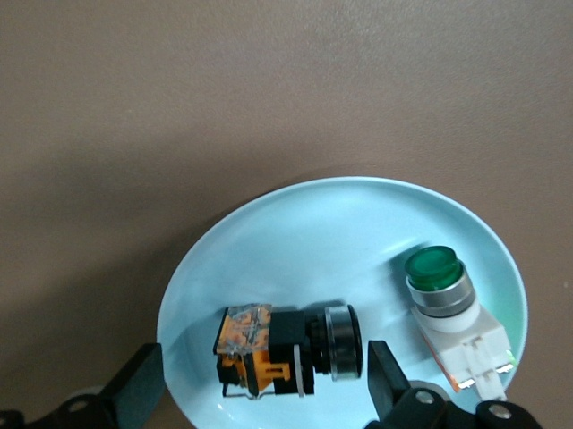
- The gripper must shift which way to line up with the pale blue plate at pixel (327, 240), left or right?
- Right.
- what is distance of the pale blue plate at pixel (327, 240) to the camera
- Looks like 168 millimeters.
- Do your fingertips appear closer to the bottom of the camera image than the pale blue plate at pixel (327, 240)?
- Yes.
